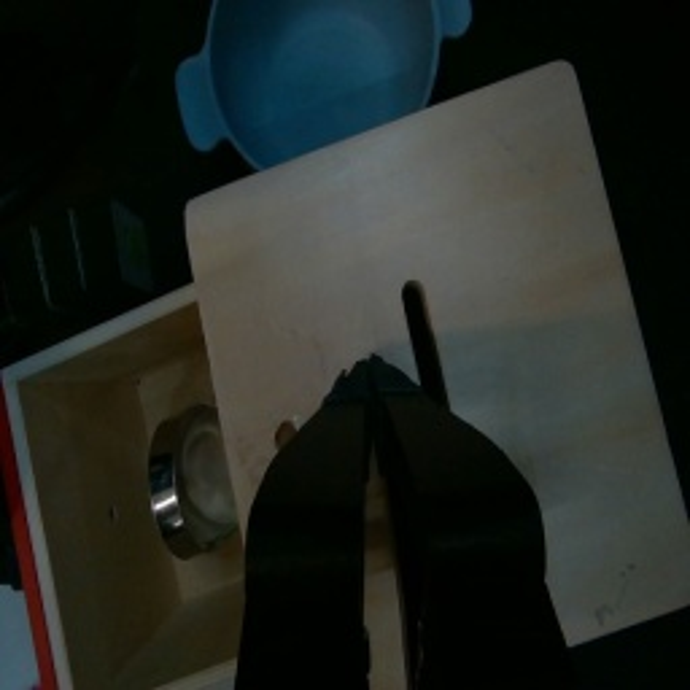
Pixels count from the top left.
How far away does the pale wooden box at (432, 270) sit from the point where this was shot?
I'd say 137 mm.
Not the pixel distance, the real one: how far is the pale wooden box at (432, 270) from the blue-grey bowl at (314, 82)?
About 153 mm apart.
Which sits in front relative to the camera, the surface at (421, 478) or the surface at (230, 71)?
The surface at (421, 478) is closer.
The surface at (594, 351) closer than the surface at (408, 49)? (yes/no)
Yes
Depth reading at the blue-grey bowl at (314, 82)?
Roughly 246 mm from the viewpoint.
